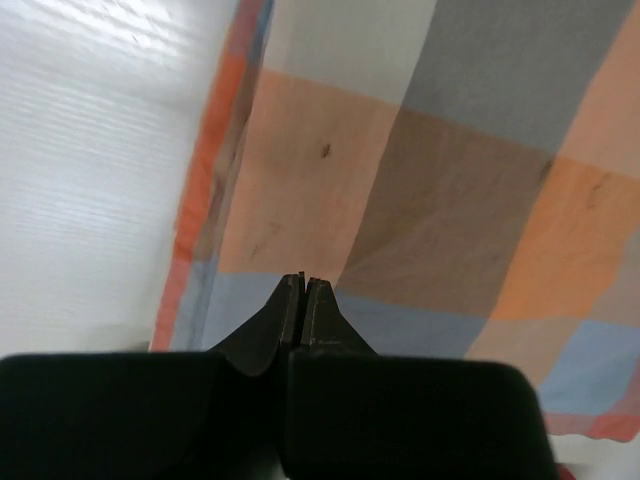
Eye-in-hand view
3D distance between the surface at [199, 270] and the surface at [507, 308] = 0.208 m
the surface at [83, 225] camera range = 0.189 m
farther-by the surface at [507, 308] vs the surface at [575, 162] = 0.048 m
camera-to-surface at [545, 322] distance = 0.289 m
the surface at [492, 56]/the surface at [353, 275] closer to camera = the surface at [492, 56]
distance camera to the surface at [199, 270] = 0.216 m
